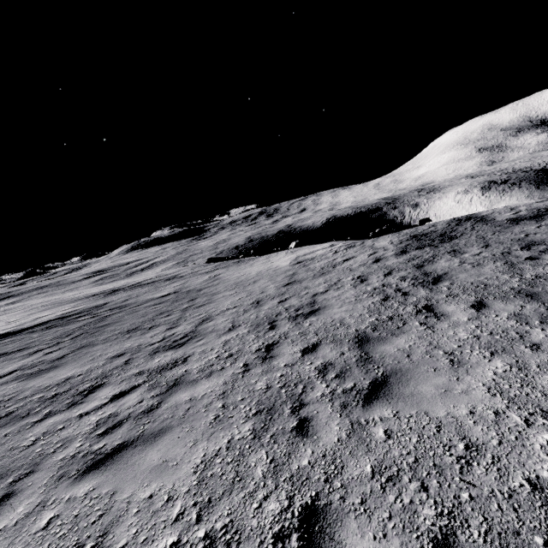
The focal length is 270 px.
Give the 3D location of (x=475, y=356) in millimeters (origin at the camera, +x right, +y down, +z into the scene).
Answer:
(3487, 1429, 4738)

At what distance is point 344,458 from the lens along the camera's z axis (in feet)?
10.7

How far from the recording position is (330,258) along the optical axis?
15961mm

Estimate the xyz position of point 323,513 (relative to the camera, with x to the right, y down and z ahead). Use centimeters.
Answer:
(48, 235, 269)

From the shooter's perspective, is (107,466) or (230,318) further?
(230,318)

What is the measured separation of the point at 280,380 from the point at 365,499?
8.37 ft

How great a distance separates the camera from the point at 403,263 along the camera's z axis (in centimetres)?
1134

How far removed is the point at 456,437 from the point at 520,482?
66 centimetres

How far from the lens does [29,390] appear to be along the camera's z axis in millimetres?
6793

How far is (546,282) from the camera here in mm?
6797

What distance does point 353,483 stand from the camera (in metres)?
2.93

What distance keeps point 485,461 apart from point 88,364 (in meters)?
9.02

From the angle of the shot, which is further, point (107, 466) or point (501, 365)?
point (501, 365)

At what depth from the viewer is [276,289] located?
1186 centimetres

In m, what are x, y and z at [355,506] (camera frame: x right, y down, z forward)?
(0.80, 2.29, 2.70)

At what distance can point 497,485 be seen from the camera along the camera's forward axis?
2641mm

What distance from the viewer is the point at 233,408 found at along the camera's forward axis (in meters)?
4.62

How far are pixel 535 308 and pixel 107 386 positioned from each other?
9.55 m

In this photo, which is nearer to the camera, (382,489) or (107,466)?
(382,489)

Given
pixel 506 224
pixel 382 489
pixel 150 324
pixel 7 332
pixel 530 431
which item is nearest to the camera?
pixel 382 489

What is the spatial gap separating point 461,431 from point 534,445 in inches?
25.9

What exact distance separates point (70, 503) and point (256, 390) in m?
2.81

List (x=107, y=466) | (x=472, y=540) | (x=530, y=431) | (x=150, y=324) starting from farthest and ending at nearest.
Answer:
(x=150, y=324) → (x=107, y=466) → (x=530, y=431) → (x=472, y=540)
